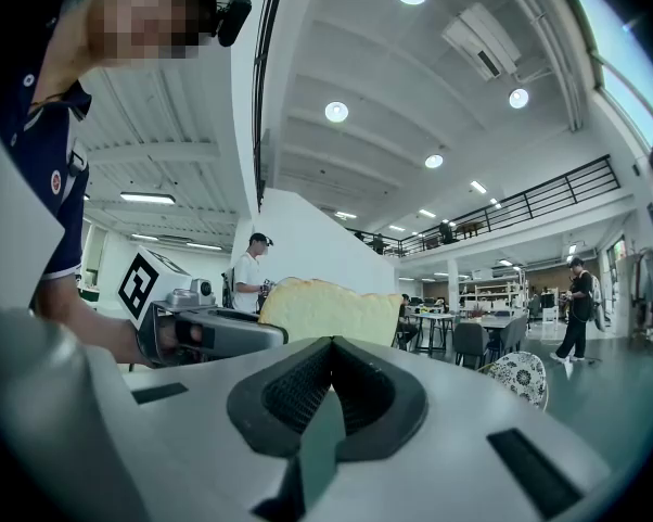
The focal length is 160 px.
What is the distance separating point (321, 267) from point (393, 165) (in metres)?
4.612

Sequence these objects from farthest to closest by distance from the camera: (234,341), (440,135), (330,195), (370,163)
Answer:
1. (330,195)
2. (370,163)
3. (440,135)
4. (234,341)

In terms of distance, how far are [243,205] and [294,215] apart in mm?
1704

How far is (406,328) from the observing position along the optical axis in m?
2.825

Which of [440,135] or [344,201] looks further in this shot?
[344,201]

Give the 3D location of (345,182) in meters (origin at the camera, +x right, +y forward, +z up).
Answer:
(0.732, 6.009, 3.058)

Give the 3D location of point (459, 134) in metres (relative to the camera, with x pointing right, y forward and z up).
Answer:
(3.869, 3.207, 3.709)

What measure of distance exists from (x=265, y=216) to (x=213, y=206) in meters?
1.191

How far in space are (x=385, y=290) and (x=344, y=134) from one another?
16.054 ft

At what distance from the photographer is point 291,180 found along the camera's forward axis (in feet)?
19.461

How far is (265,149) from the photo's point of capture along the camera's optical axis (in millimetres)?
4022

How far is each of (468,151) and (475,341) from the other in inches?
213.64

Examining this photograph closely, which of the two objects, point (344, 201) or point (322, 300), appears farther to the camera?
point (344, 201)

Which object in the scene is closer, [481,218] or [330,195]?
[481,218]

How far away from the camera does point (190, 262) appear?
171.65 inches

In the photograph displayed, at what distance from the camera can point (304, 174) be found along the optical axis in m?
5.731

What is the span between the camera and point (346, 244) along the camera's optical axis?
419.5 cm

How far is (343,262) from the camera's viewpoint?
159.86 inches

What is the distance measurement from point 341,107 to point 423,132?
278.8cm

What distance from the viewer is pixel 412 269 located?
613.4 centimetres

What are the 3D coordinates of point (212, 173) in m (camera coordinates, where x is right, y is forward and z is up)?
(-1.705, 1.978, 1.290)

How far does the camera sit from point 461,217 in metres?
4.338

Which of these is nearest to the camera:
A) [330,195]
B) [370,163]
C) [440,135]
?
[440,135]
